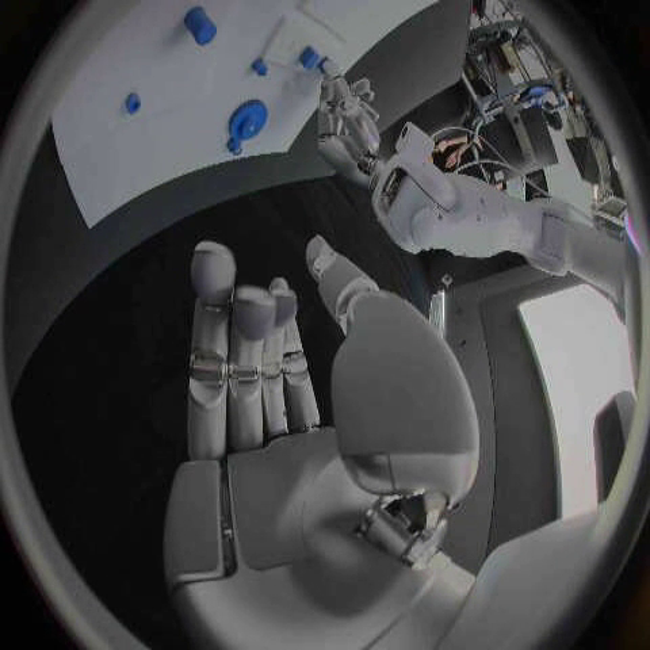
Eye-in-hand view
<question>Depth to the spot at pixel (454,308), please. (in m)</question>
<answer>About 2.200 meters.</answer>
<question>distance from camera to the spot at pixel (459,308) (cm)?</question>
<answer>Maybe 210.1 centimeters.</answer>
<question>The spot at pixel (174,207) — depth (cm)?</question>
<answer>About 23.7 centimeters from the camera.</answer>
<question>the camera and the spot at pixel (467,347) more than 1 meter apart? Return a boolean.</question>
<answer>True</answer>
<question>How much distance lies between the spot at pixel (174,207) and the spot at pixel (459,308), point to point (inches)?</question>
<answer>Close to 114.1 inches.</answer>
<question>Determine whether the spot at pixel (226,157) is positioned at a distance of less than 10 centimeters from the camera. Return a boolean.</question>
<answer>False</answer>
